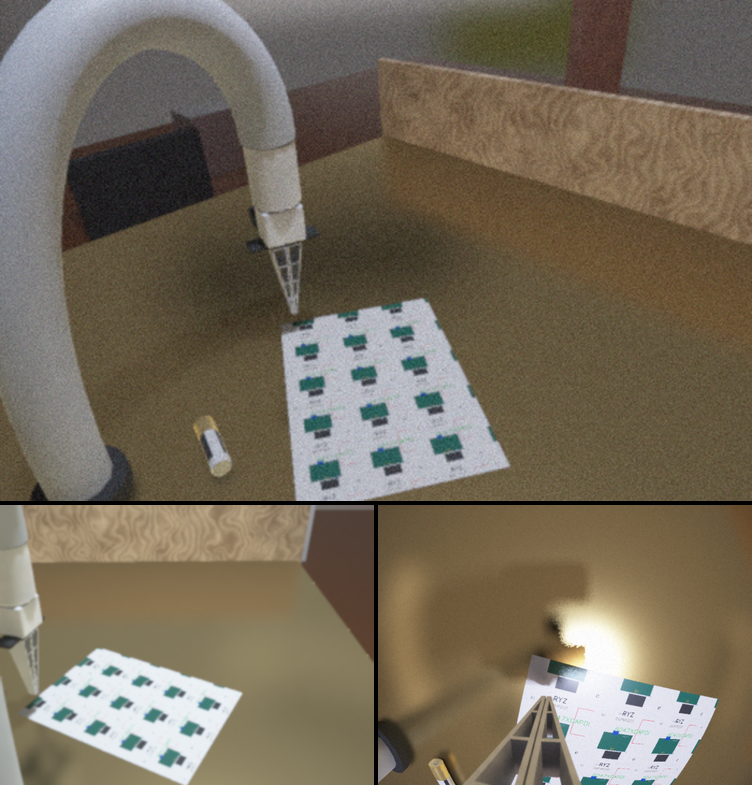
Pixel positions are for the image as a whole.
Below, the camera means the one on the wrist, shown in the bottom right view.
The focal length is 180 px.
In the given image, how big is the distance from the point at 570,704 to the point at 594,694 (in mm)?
23

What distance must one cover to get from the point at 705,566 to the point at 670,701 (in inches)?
5.58

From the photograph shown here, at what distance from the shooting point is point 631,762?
0.16 meters

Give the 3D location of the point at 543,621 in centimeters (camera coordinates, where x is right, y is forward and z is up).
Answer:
(-1.7, 14.2, 1.9)

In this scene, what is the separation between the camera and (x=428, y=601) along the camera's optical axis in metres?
0.14

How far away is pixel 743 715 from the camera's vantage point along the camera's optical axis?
152 mm

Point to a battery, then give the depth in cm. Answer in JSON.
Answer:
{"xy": [440, 772], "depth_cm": 14.4}

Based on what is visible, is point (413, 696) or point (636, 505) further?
point (413, 696)

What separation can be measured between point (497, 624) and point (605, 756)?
0.16 meters

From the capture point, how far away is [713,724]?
0.15m

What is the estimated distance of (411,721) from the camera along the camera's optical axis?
0.510 ft

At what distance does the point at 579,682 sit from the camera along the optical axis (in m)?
0.15

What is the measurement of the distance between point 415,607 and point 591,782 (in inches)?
10.52

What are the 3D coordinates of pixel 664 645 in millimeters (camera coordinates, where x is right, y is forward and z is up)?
(88, 143, -1)

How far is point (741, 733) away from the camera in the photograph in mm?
155

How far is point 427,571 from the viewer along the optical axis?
0.450ft
